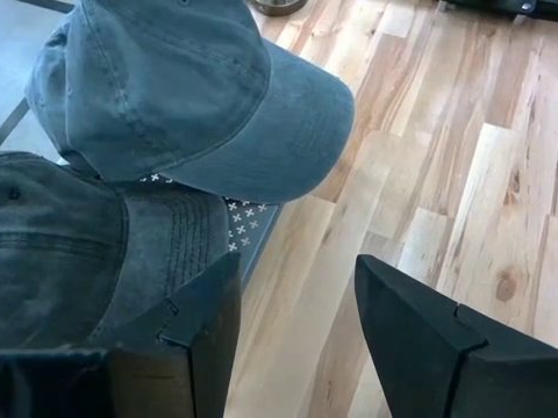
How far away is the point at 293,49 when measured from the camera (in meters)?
0.569

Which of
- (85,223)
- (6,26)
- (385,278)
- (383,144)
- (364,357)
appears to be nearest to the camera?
(385,278)

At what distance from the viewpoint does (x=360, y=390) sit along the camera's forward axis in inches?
14.73

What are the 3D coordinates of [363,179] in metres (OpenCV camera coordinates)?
(0.104, -0.037, 0.471)

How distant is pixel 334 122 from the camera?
29.8cm

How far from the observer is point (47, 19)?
1.992 metres

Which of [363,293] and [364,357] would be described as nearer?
[363,293]

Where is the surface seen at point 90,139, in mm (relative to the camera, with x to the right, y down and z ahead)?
(-142, -52, 277)

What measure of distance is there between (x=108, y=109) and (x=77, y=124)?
0.103ft

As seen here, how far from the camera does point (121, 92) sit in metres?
0.262

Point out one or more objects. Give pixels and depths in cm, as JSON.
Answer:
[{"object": "dark grey cap", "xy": [8, 244], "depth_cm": 23.1}]

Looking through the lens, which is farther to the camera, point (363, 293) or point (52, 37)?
point (52, 37)

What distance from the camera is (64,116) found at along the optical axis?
295mm

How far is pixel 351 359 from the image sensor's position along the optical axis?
1.269 ft

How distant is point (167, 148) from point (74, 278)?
112mm

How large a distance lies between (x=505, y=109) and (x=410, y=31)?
0.180m

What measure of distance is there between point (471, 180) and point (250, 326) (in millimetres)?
312

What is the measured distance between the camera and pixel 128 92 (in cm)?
26.2
